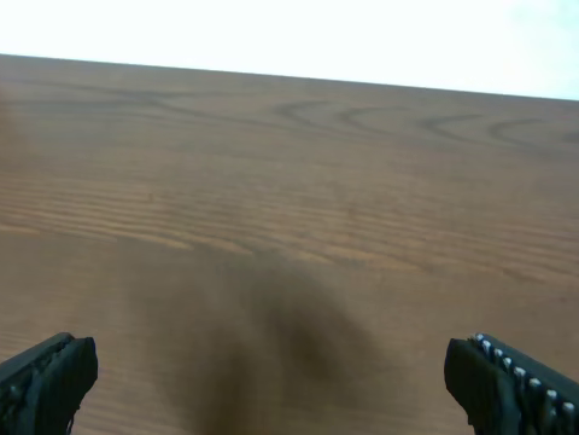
the spot at pixel [291, 22]/the spot at pixel [306, 191] farther from lens ... spot at pixel [291, 22]
the spot at pixel [313, 392]/the spot at pixel [568, 214] farther from lens ... spot at pixel [568, 214]
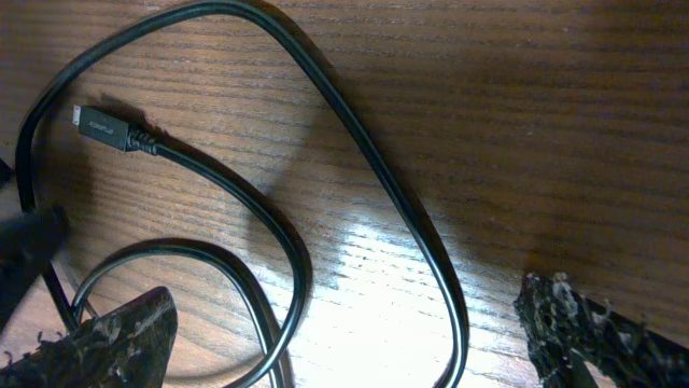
the spot at pixel [655, 318]/the spot at pixel [169, 152] farther from lens ... spot at pixel [169, 152]
the spot at pixel [245, 329]/the spot at pixel [566, 138] farther from lens ... spot at pixel [245, 329]
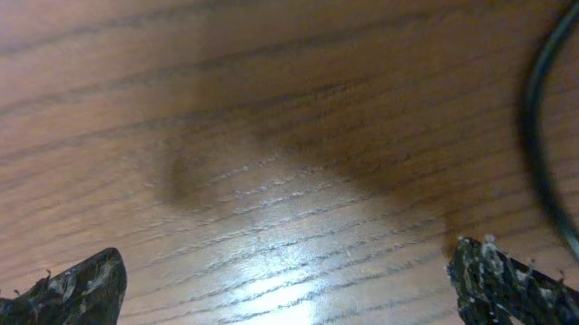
the spot at pixel [504, 273]/the spot at pixel [330, 287] farther from lens ... spot at pixel [330, 287]
